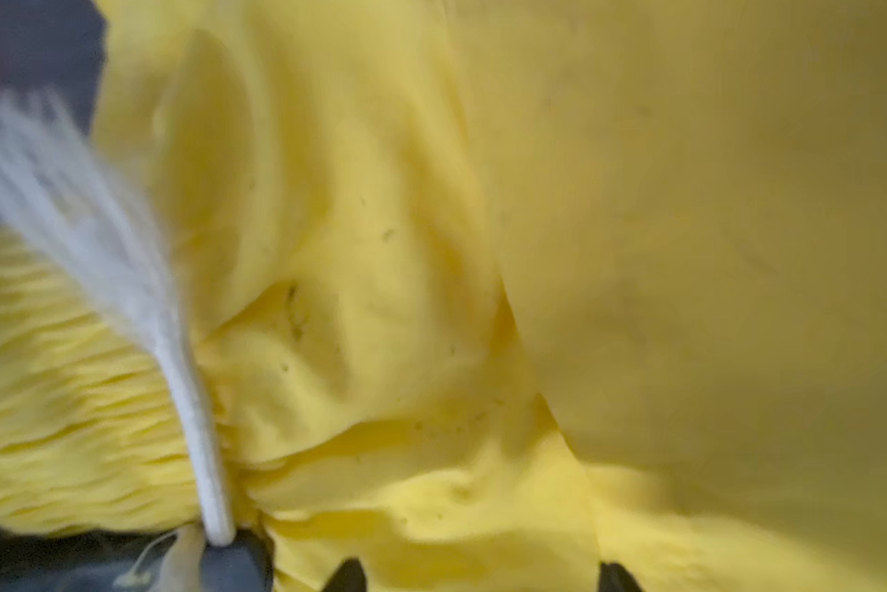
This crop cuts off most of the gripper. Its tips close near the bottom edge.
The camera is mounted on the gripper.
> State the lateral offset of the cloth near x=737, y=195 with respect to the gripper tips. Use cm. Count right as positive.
5.5
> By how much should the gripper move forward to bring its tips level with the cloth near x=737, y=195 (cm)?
3.6
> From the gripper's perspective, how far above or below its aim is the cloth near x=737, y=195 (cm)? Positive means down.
-6.5
